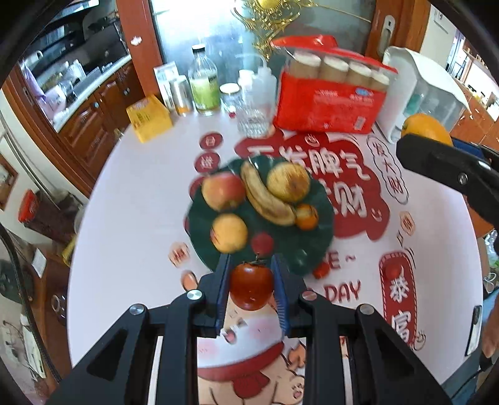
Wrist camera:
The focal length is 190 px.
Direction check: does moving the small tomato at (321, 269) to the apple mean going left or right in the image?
left
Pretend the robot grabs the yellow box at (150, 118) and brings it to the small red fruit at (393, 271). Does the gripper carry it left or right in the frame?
right
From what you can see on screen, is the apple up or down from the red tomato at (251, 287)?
up
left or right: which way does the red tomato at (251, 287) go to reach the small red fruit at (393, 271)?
right
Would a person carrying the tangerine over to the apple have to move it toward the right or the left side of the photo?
left
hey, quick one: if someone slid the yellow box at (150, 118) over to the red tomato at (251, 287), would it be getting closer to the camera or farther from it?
closer
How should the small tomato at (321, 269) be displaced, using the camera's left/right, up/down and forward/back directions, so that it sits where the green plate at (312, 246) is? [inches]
left 0.3 inches, up 1.3 inches, forward 1.0 inches
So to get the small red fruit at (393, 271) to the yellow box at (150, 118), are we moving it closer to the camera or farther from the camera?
farther
